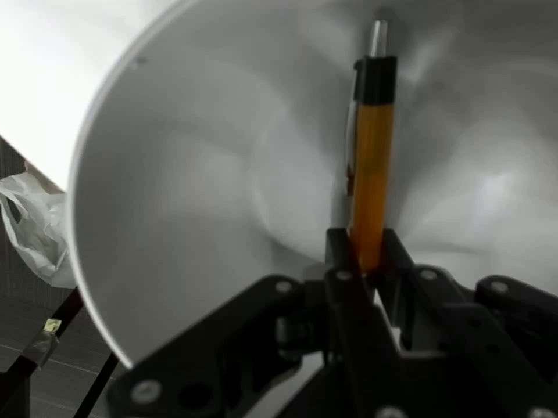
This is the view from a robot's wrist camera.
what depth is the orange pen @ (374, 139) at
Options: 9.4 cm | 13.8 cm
13.8 cm
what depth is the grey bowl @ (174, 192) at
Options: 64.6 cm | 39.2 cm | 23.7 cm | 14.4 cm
14.4 cm
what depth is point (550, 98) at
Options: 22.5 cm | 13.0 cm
13.0 cm
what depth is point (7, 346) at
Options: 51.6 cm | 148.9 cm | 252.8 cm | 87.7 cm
148.9 cm
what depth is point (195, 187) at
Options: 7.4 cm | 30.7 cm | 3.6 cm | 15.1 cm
15.1 cm
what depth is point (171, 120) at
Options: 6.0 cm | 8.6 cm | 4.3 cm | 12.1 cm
12.1 cm
